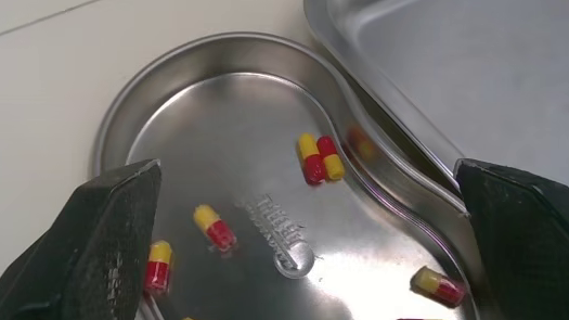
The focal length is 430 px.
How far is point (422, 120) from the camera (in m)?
0.168
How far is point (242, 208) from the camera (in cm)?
16.1
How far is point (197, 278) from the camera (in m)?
0.147
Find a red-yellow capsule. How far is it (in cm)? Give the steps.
Position in the image: (156, 283)
Endpoints: (154, 293), (164, 241)
Size in pixels = sqrt((164 - 154)**2 + (293 - 241)**2) = 53 px
Real size ~ 1.8 cm
Distance from the camera = focal length * real size / size in pixels = 430 * 1.8 / 53 = 14.6 cm
